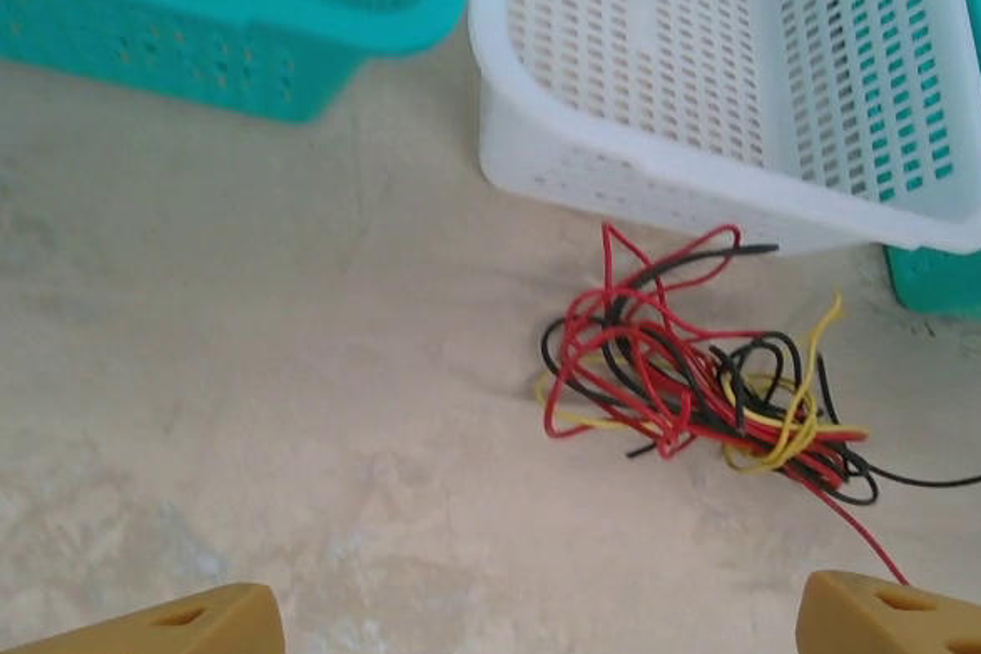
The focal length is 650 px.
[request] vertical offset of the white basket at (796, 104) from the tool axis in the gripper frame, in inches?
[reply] up 1.7
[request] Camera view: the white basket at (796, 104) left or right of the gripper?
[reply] right
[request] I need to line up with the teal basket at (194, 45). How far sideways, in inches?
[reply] left 4.5
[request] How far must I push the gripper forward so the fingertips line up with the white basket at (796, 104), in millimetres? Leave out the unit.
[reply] 358
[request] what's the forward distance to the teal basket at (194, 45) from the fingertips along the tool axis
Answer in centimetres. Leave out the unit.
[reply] 17.3
